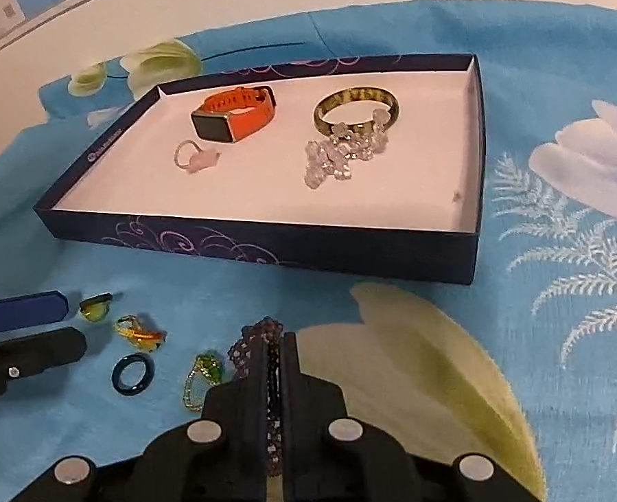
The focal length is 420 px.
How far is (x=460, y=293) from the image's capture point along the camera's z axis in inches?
6.95

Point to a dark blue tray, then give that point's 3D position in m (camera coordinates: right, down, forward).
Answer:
[266, 244], at (-0.020, -0.003, 0.202)

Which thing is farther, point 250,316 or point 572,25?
point 572,25

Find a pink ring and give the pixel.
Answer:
(197,156)

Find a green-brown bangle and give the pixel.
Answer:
(355, 108)

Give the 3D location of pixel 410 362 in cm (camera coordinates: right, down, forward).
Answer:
(4.1, 4.4, 16.0)

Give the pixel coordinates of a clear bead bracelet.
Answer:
(346, 154)

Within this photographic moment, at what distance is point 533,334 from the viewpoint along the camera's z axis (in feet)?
0.501

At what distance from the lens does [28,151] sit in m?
0.446

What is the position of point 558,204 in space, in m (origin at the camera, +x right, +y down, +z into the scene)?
(0.134, -0.024, 0.196)

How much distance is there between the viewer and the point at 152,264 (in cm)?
23.8

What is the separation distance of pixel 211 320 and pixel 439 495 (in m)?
0.151

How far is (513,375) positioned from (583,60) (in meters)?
0.319

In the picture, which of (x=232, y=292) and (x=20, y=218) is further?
(x=20, y=218)

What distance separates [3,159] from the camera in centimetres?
46.3

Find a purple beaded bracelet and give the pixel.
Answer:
(257, 340)

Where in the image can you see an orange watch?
(236, 113)

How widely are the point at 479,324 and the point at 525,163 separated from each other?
11.6 cm

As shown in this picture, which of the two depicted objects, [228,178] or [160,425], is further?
[228,178]

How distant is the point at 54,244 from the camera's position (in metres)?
0.283

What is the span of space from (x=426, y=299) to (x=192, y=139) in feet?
0.792

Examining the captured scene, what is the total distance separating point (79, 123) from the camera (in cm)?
45.4

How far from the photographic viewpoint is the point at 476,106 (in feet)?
0.815
